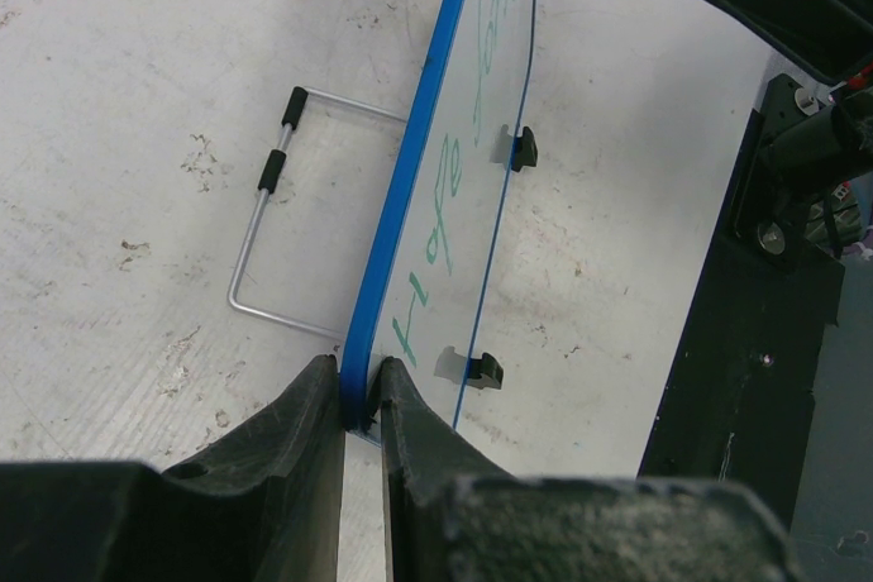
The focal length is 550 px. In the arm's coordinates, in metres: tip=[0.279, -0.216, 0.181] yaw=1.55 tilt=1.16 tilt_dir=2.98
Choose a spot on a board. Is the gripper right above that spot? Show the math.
Board: at (415, 315)
Going straight down, the gripper lands at: (277, 410)
Offset right in the image ≈ 0.019 m
Offset up in the image ≈ 0.016 m
Image right, in the arm's axes = (cos(yaw), sin(yaw)) = (cos(1.55), sin(1.55)) = (0.021, 1.000)
Image up, in the arm's axes = (-sin(yaw), cos(yaw)) = (-1.000, 0.021)
Move = offset right × image right + offset up × image up = 0.019 × (0.021, 1.000) + 0.016 × (-1.000, 0.021) = (-0.016, 0.019) m
Goal = tip + move = (0.279, -0.216) + (-0.016, 0.019) = (0.263, -0.197) m
Length of the move = √((-0.016)² + 0.019²) = 0.025 m
Lined up (within 0.02 m)? 0.025 ≥ 0.02, so no
